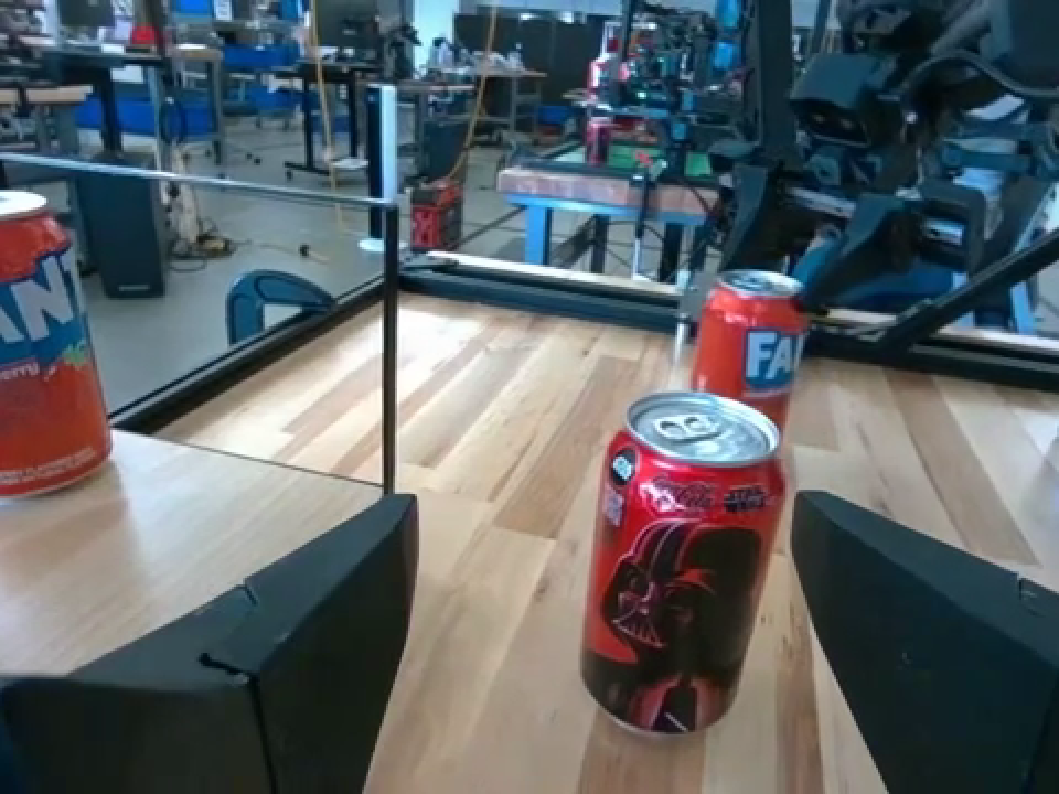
the red Coca-Cola can at pixel (691, 477) size along longest axis (millimetres)	127
the red Coca-Cola can at pixel (691, 477) aperture needed (millimetres)	60
far object the dark red can at pixel (751, 320) vs the red Coca-Cola can at pixel (691, 477)	dark red can
the silver lid at pixel (702, 428) distance from viewpoint (millimetres)	248
